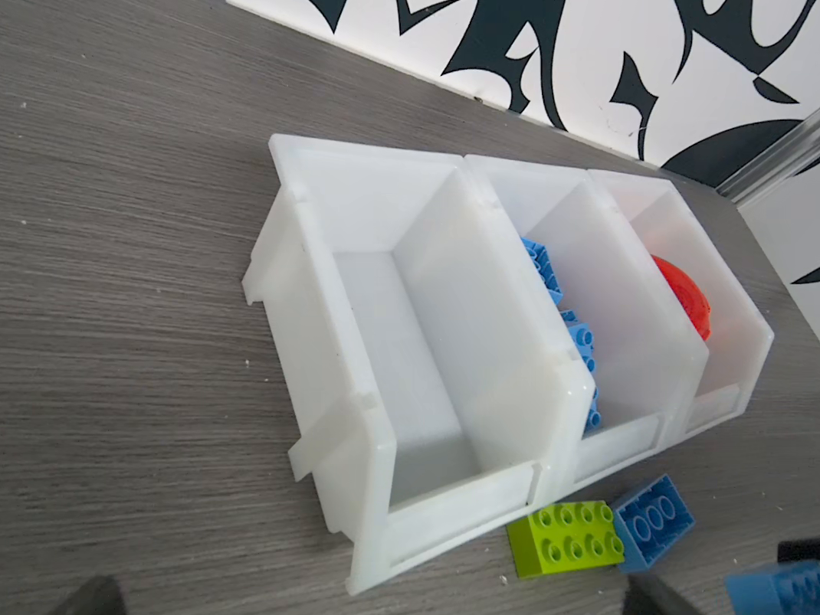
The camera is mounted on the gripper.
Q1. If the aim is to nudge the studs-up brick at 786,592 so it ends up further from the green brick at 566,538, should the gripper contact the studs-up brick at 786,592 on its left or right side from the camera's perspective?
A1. left

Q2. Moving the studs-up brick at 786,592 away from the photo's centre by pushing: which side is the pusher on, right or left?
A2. left

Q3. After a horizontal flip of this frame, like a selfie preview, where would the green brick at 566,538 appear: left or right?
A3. left

